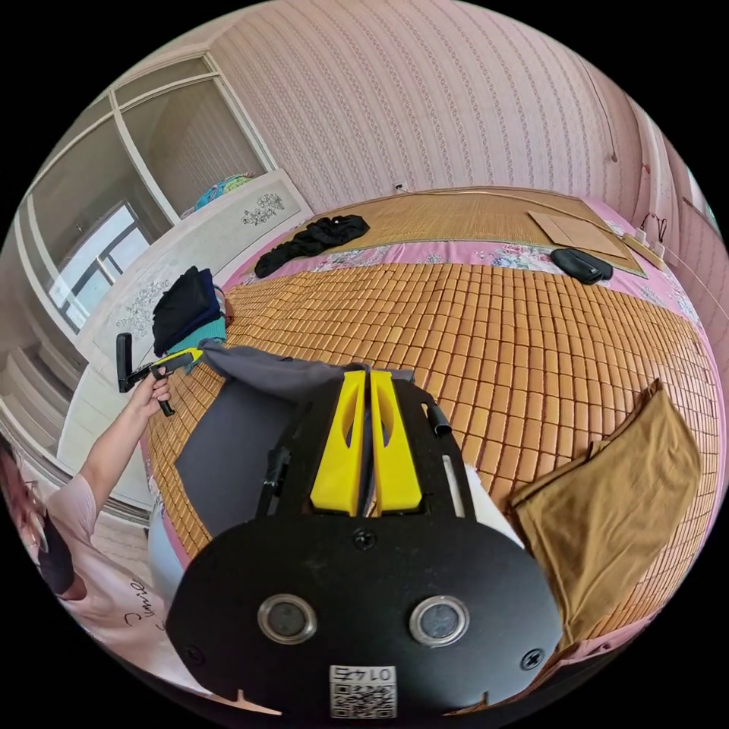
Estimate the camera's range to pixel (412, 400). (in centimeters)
Around 9.3 centimeters.
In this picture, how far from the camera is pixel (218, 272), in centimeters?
99.0 centimeters, roughly.
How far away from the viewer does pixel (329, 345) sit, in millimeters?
It's roughly 392 millimeters from the lens.
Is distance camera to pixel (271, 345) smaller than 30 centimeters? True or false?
false
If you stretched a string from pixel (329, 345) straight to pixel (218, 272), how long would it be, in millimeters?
It comes to 1130 millimeters.
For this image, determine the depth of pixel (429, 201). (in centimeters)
78.3 centimeters or so.
